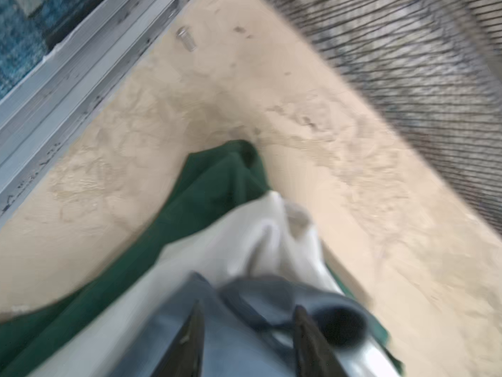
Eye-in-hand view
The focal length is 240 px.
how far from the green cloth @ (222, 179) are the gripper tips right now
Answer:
0.074 m
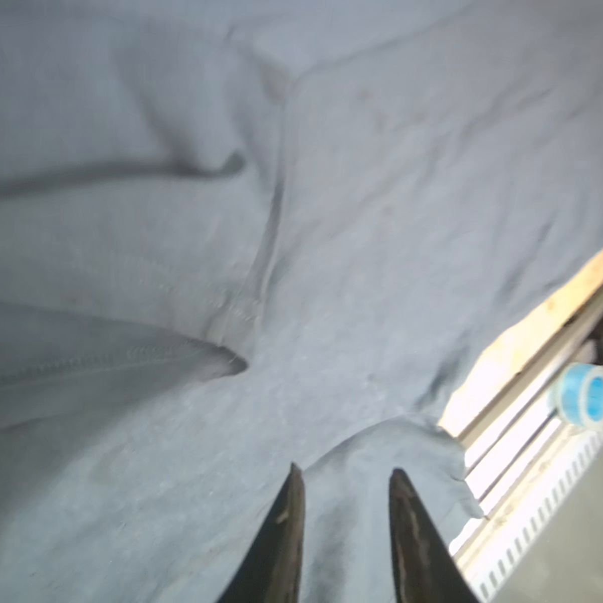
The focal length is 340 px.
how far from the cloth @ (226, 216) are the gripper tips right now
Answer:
0.107 m
